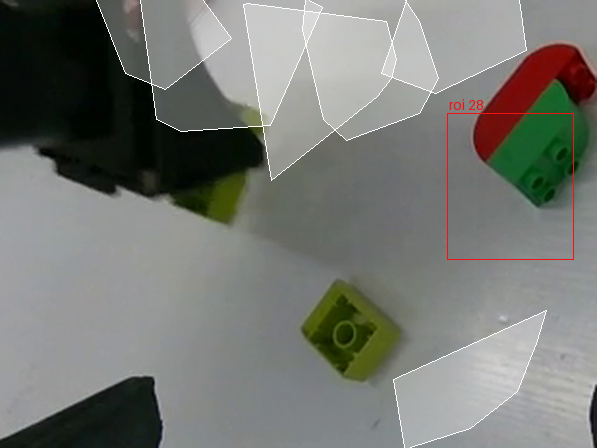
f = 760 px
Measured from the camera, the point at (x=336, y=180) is 425 mm away.
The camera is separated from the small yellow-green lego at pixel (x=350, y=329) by 373 mm.
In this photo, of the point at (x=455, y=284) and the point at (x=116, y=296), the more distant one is the point at (x=116, y=296).
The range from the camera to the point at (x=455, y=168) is 381 mm.
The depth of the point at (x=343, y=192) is 421 mm.
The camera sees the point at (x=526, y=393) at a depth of 323 mm.
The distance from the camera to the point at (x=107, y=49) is 323 mm.
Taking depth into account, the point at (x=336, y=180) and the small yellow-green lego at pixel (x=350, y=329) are 92 mm apart.
